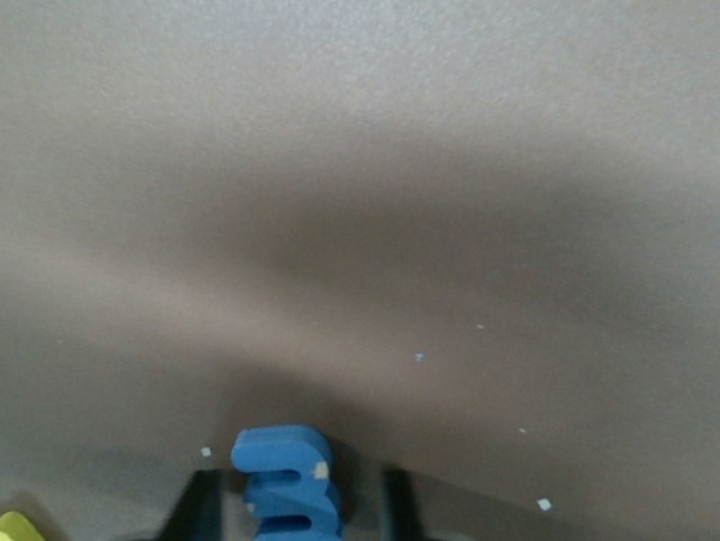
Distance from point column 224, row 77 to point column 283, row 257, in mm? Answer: Somewhere around 42 millimeters.
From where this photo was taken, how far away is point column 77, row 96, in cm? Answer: Close to 13.0 centimeters.
